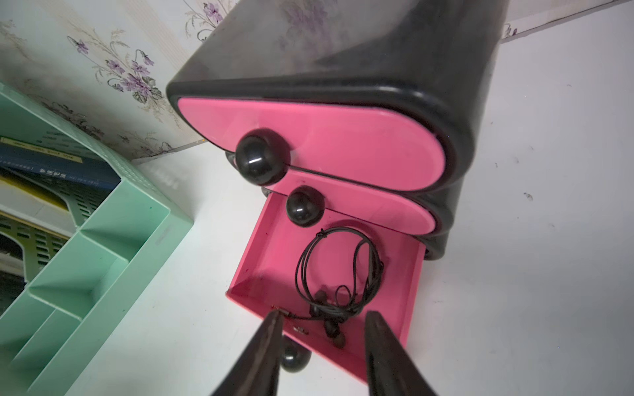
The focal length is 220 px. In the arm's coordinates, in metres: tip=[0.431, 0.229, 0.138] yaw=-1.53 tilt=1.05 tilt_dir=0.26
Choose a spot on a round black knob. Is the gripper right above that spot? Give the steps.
Round black knob: at (304, 201)
Spot straight below the gripper: (371, 333)
Offset right in the picture ≈ -0.024 m
Offset up in the picture ≈ 0.077 m
Picture right, in the arm's axes = (cos(yaw), sin(yaw)) = (cos(-1.53), sin(-1.53)) = (0.041, -0.999)
Picture up, in the arm's axes = (-sin(yaw), cos(yaw)) = (0.999, 0.041)
Move = offset right * picture right + offset up * picture up = -0.024 * (0.041, -0.999) + 0.077 * (0.999, 0.041) = (0.076, 0.027) m
Target = tip + move = (0.431, 0.229) + (0.076, 0.027) = (0.507, 0.256) m
Length of the move = sqrt(0.076^2 + 0.027^2) = 0.081 m
Lined up (within 0.02 m)? 0.081 >= 0.02, so no
